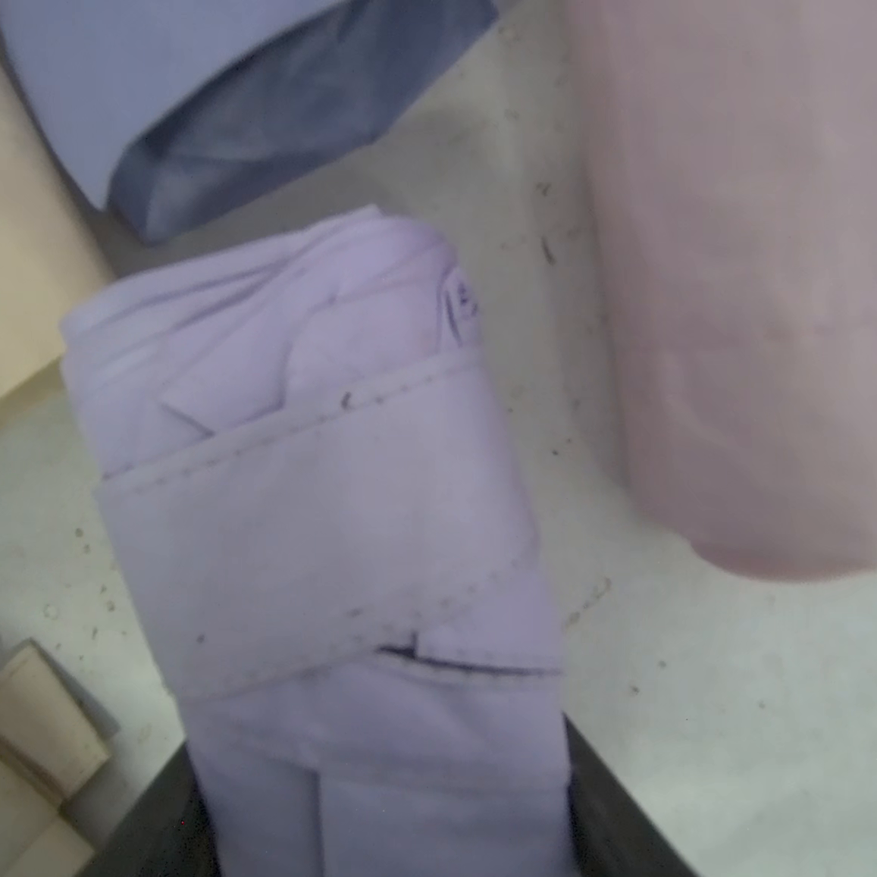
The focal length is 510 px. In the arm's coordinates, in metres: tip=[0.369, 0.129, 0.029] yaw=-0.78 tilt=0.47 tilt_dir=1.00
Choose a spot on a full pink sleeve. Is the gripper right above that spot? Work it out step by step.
Full pink sleeve: at (840, 277)
Where the gripper would land: (389, 698)
Offset right in the image ≈ 0.060 m
Offset up in the image ≈ 0.072 m
Image right, in the arm's axes = (cos(yaw), sin(yaw)) = (cos(-0.78), sin(-0.78)) = (0.711, -0.703)
Image up, in the arm's axes = (-sin(yaw), cos(yaw)) = (0.703, 0.711)
Move = offset right * image right + offset up * image up = 0.060 * (0.711, -0.703) + 0.072 * (0.703, 0.711) = (0.093, 0.009) m
New position = tip + move = (0.369, 0.129) + (0.093, 0.009) = (0.462, 0.138) m
Length of the move = sqrt(0.093^2 + 0.009^2) = 0.093 m
Lined up (within 0.02 m)? 0.093 >= 0.02, so no
